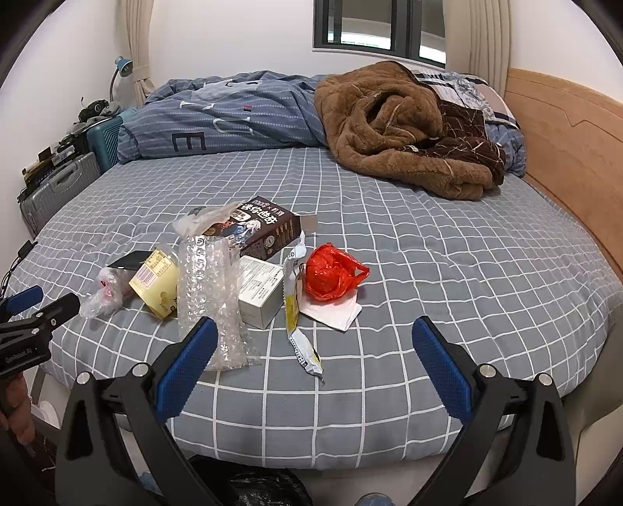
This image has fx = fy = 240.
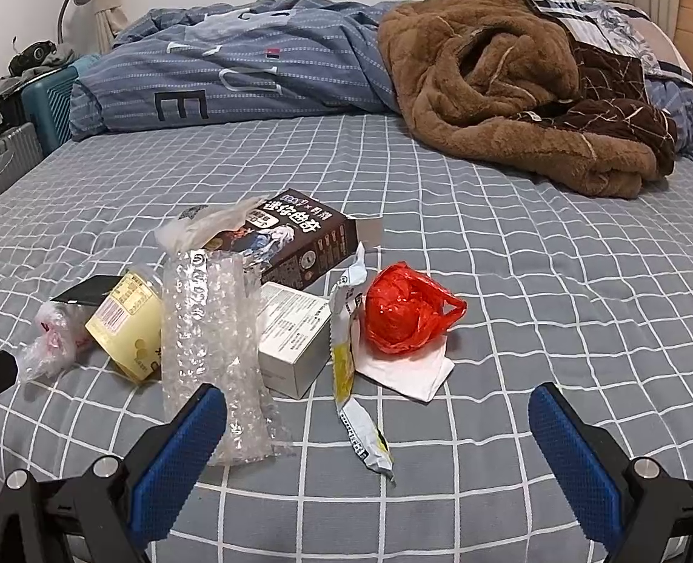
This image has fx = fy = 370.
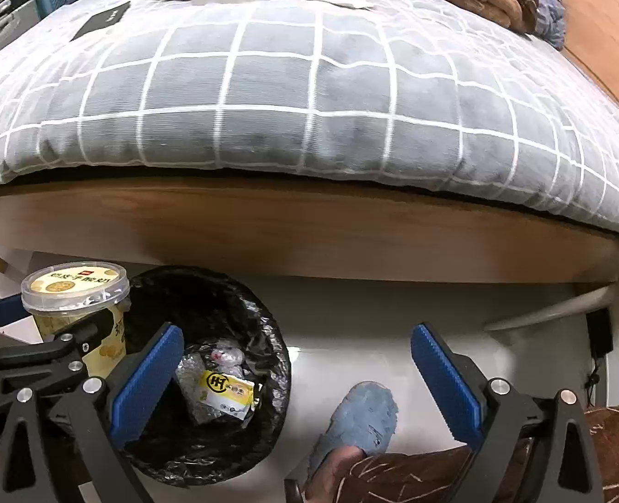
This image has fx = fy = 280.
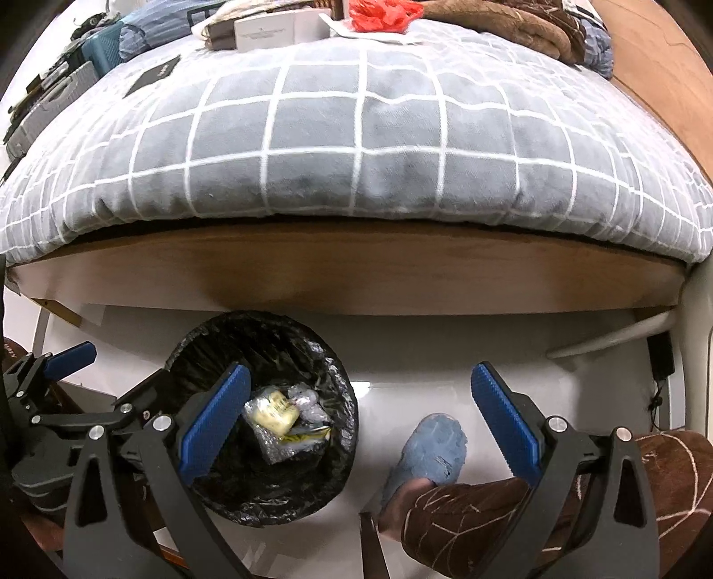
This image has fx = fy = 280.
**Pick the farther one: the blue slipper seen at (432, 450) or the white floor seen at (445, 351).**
Farther: the white floor

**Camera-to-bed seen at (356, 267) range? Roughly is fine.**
It's 240mm away.

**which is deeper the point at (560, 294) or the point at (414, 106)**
I'd go with the point at (560, 294).

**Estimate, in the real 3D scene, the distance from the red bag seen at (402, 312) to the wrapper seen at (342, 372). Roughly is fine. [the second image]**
Just about 63mm.

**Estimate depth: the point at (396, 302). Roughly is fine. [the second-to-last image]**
619mm or so.

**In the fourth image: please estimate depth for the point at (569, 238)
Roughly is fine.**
The point at (569, 238) sits about 198mm away.

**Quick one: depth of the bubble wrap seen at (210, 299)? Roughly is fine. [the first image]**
Around 216mm.

